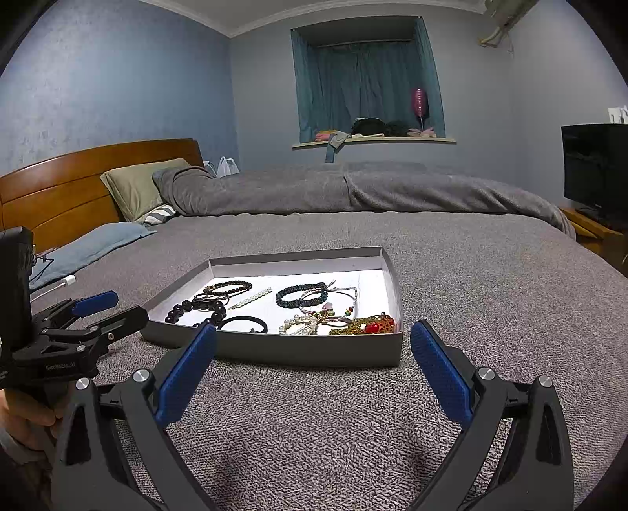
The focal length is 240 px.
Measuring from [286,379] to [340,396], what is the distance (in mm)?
46

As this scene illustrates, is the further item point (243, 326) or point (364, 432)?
point (243, 326)

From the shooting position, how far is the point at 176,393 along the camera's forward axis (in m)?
0.062

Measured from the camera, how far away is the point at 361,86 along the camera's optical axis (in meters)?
2.271

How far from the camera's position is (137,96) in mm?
1123

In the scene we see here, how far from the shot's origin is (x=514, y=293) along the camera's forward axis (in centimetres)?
21.7

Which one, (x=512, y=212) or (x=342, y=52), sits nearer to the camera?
(x=512, y=212)

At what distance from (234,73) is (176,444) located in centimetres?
306.6

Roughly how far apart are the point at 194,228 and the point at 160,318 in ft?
2.102

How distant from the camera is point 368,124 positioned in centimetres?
206.9

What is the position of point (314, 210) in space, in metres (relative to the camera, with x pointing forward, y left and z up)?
(0.805, -0.010, 0.160)

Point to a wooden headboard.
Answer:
(79, 185)

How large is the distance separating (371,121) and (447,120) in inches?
29.70

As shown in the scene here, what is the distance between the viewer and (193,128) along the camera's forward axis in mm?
1734

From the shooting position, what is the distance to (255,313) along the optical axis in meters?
0.281

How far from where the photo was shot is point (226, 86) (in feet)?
6.656

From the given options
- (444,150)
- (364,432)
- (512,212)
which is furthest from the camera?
(444,150)

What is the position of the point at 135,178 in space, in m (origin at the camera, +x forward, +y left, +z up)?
(1.072, 1.017, 0.459)
